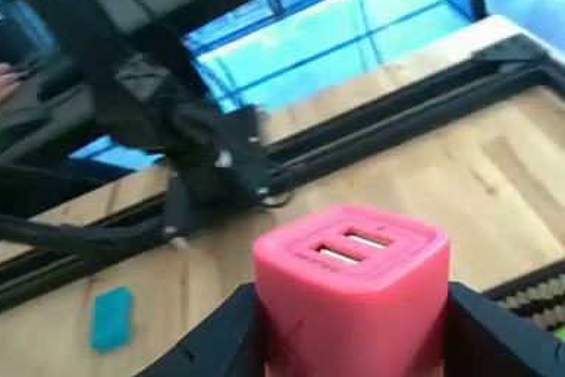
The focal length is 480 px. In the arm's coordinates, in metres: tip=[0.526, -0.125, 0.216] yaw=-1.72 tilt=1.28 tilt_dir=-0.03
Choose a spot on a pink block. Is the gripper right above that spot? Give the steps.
Pink block: at (352, 319)
Going straight down, the gripper lands at: (363, 304)
Error right in the image ≈ 0.003 m
Error up in the image ≈ -0.020 m
Image right, in the arm's axes = (cos(yaw), sin(yaw)) = (cos(-1.72), sin(-1.72)) = (-0.149, -0.989)
Image up, in the arm's axes = (-sin(yaw), cos(yaw)) = (0.989, -0.149)
Move = error right * image right + error up * image up = 0.003 * (-0.149, -0.989) + (-0.020) * (0.989, -0.149) = (-0.020, 0.000) m
New position = tip + move = (0.526, -0.125) + (-0.020, 0.000) = (0.506, -0.125) m
Length of the move = sqrt((-0.020)^2 + 0.000^2) = 0.02000 m
Lined up (within 0.02 m)? 0.02000 >= 0.02, so no
